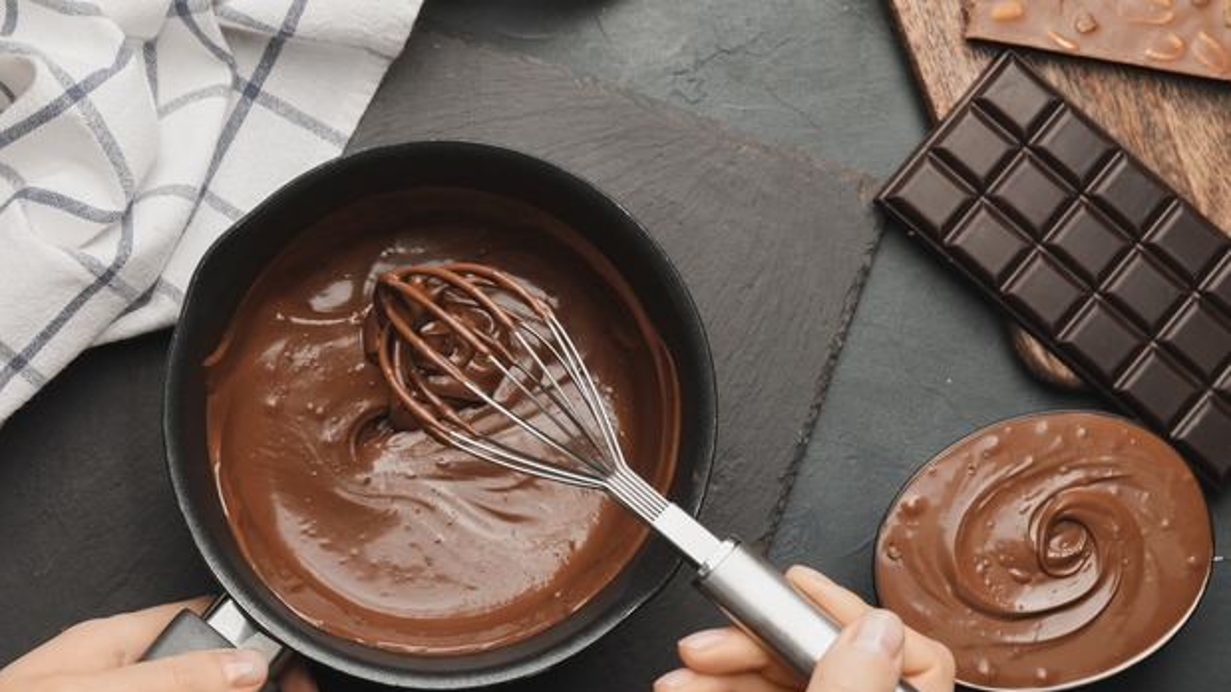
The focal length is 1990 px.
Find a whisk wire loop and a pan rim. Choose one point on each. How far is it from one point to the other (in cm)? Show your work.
Whisk wire loop: pixel (516, 364), depth: about 57.9 cm
Pan rim: pixel (450, 168), depth: about 58.8 cm
Gap in the image plane: about 6.2 cm
Depth gap = 58.8 - 57.9 = 0.9 cm
Straight-line distance = sqrt(gap in the image plane^2 + depth gap^2) = sqrt(6.2^2 + 0.9^2) = 6.3 cm
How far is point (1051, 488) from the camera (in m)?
0.61
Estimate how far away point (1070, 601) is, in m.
0.60
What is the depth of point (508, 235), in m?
0.61
